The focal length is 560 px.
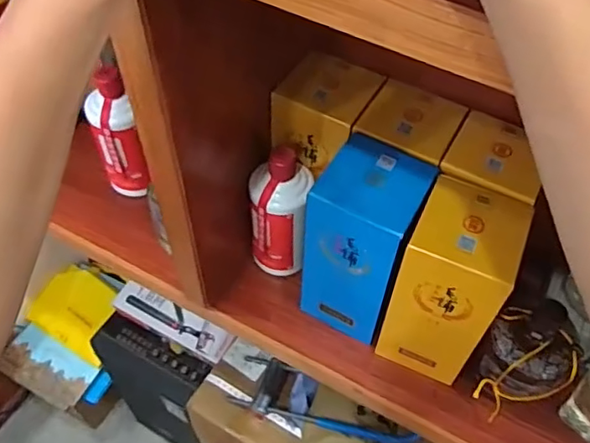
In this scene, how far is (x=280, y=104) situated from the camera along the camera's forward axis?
0.619 metres

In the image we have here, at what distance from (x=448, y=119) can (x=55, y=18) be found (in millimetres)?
430

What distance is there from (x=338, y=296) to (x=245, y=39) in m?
0.298

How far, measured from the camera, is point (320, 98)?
61.6cm

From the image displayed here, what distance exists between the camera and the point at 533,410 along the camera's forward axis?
609mm

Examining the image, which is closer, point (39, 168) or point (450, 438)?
point (39, 168)

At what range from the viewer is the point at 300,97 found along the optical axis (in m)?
0.612

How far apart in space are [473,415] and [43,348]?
1.341 metres

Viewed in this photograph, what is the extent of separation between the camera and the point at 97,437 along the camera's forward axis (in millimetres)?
1783

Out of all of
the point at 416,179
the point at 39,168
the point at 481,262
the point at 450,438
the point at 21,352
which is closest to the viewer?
the point at 39,168

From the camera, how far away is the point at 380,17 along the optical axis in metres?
0.284

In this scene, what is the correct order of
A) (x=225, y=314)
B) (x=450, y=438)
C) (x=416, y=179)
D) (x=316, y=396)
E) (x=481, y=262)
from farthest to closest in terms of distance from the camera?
(x=316, y=396), (x=225, y=314), (x=450, y=438), (x=416, y=179), (x=481, y=262)

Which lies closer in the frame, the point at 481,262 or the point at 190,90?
the point at 481,262

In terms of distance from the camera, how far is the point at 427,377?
661 mm

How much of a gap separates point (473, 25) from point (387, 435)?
0.741m

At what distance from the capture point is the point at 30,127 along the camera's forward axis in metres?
0.280

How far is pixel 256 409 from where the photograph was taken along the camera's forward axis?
3.113 ft

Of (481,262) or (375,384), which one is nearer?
(481,262)

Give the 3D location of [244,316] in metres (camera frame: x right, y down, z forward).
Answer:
(-0.063, 0.120, 0.709)

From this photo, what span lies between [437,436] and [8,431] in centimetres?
159.0

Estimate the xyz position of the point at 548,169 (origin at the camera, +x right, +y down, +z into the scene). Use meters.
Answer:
(0.107, -0.022, 0.228)

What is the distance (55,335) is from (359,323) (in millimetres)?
1240

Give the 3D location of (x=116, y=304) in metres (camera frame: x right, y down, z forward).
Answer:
(-0.402, 0.187, 1.293)
